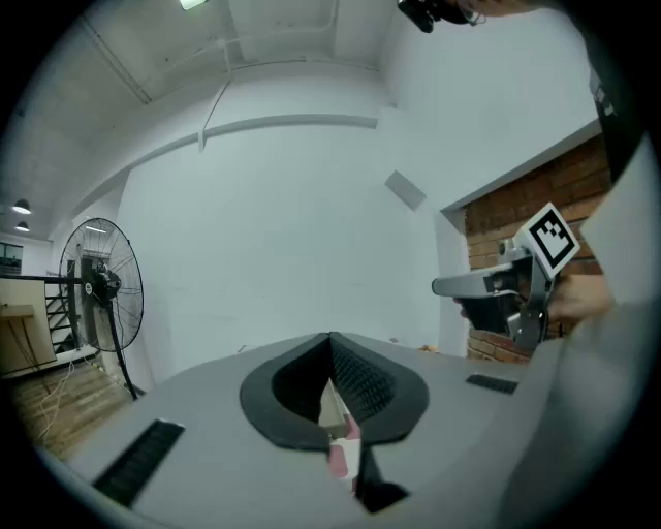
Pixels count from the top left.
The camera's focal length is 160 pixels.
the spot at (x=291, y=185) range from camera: 76.1 cm
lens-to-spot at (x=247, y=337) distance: 67.7 cm
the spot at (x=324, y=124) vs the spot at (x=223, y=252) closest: the spot at (x=223, y=252)
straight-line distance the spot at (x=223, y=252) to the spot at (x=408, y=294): 99.3 cm
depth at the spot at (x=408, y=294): 78.4 cm
